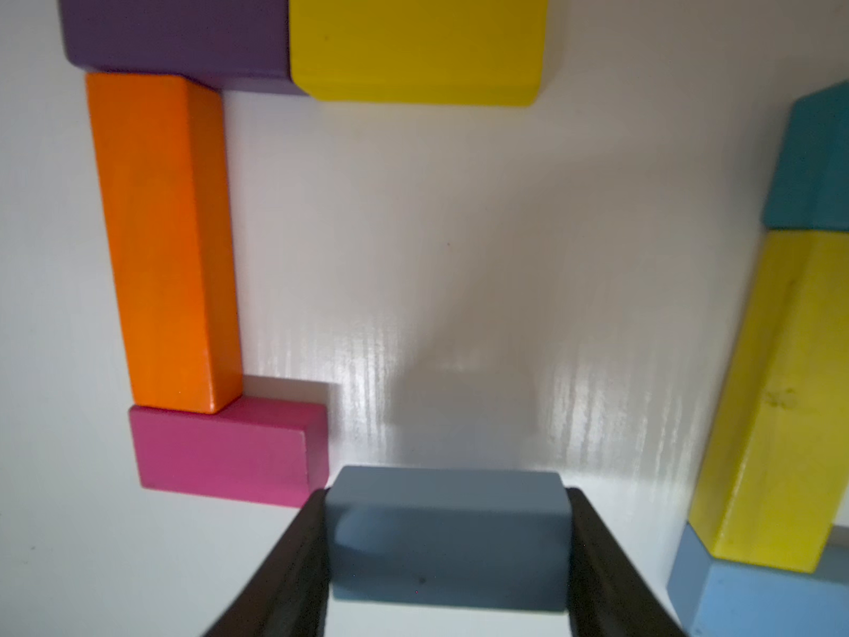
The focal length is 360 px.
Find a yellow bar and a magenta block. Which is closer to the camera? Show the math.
Yellow bar: pixel (809, 397), depth: about 9.7 cm
Magenta block: pixel (226, 452), depth: about 11.9 cm
Comparison: 9.7 < 11.9
Closer to the camera: yellow bar
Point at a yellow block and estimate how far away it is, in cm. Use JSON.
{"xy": [417, 50], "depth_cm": 9.0}
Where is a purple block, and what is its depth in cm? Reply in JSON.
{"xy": [174, 39], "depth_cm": 9.4}
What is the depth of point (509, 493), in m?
0.08
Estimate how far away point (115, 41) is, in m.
0.09
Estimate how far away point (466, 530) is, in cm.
8.0
